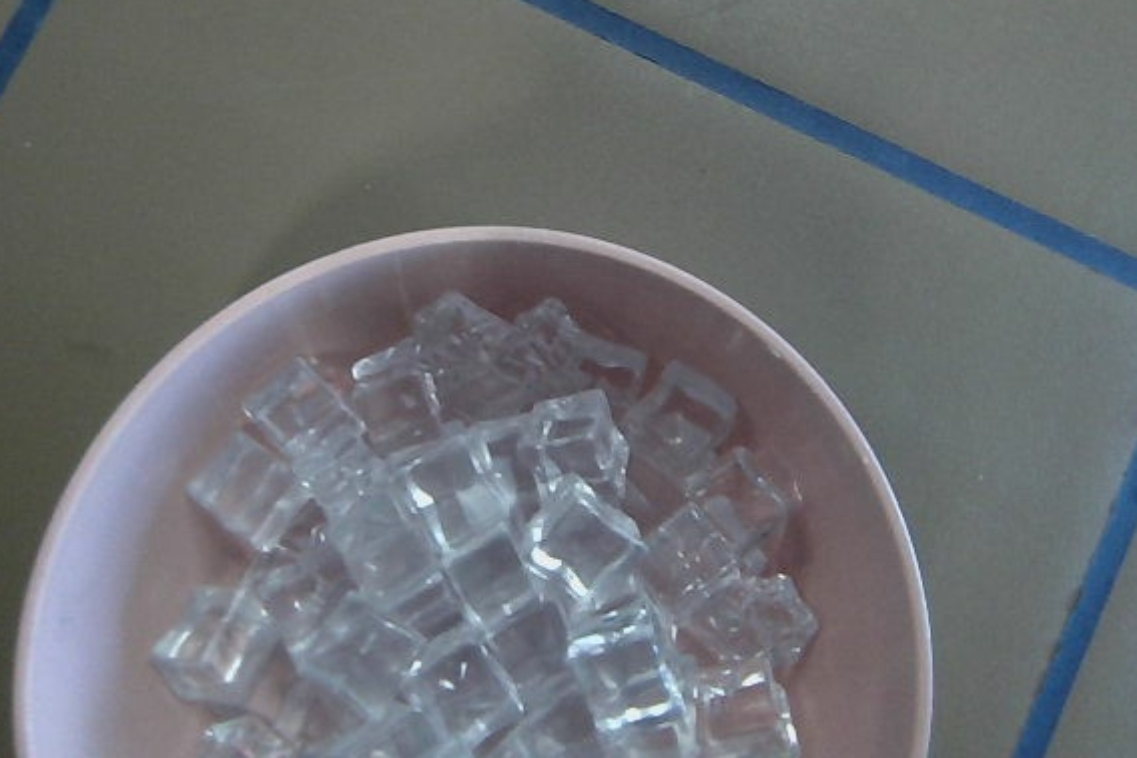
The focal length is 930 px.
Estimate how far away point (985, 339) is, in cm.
31.7
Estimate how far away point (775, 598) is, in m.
0.257
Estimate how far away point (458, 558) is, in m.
0.244
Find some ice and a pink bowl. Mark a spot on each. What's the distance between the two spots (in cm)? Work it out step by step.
Ice: at (217, 648), depth: about 25.2 cm
Pink bowl: at (123, 556), depth: about 23.1 cm
Difference in the image plane: about 3.5 cm
Depth difference = 25.2 - 23.1 = 2.1 cm
Straight-line distance = sqrt(difference in the image plane^2 + depth difference^2) = sqrt(3.5^2 + 2.1^2) = 4.1 cm
